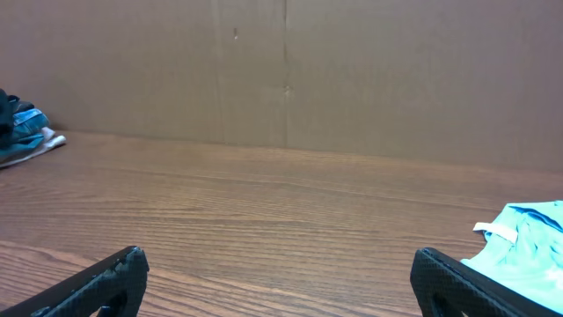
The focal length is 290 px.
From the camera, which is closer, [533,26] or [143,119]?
[533,26]

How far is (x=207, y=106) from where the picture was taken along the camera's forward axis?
2.100 feet

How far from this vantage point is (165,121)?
2.233ft

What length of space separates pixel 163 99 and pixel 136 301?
0.633 metres

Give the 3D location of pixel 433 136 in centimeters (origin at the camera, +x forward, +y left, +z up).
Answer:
(56.6, -30.7, 4.2)

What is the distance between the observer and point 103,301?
7.3 centimetres

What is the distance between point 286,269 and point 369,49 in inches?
16.18

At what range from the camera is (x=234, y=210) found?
17.06 inches

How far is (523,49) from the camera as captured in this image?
47.2cm

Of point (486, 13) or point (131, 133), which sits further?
point (131, 133)

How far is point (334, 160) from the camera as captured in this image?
588 millimetres

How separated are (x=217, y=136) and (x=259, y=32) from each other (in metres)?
0.252

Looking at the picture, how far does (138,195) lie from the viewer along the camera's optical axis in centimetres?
47.2

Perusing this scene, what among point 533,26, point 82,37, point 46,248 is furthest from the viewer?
point 82,37

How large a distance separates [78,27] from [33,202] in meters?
0.398

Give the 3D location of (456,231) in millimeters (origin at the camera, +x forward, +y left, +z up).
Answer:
(389, -244, -101)

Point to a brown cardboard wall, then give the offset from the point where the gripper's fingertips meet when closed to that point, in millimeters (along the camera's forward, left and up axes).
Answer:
[281, 71], offset (478, -6, 206)

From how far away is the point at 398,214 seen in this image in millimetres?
423
